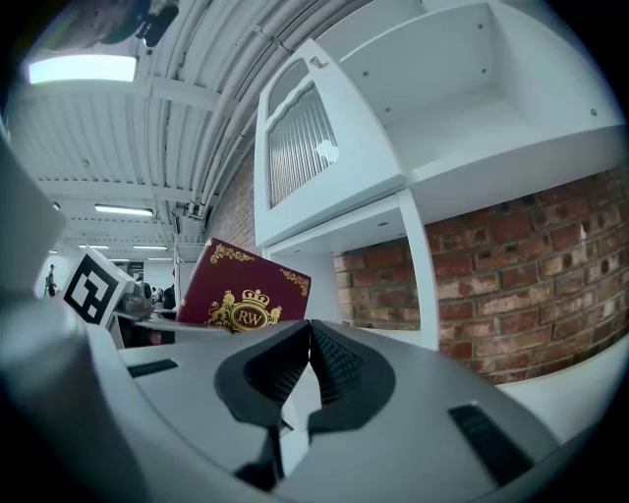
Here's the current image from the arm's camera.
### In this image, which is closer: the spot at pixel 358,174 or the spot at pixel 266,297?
spot at pixel 358,174

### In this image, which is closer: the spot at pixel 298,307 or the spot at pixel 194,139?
spot at pixel 298,307

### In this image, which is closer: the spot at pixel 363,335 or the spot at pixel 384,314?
spot at pixel 363,335

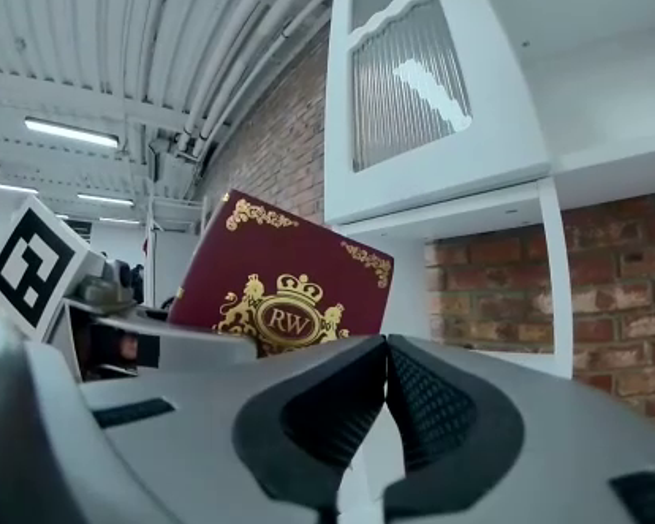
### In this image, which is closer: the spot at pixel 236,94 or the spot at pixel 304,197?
spot at pixel 304,197

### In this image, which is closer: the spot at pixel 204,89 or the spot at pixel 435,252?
spot at pixel 435,252

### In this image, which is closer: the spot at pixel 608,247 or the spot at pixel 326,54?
spot at pixel 608,247

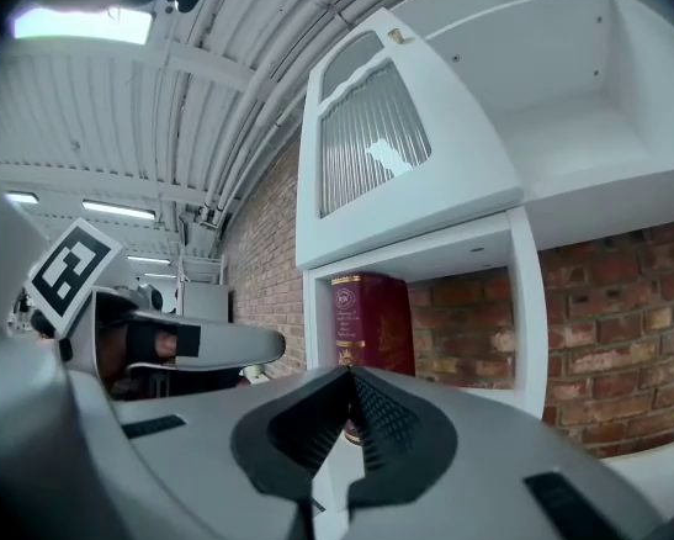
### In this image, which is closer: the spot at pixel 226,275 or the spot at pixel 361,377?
spot at pixel 361,377

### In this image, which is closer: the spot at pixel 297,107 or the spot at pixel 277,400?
spot at pixel 277,400

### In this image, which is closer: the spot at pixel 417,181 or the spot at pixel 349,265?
spot at pixel 417,181

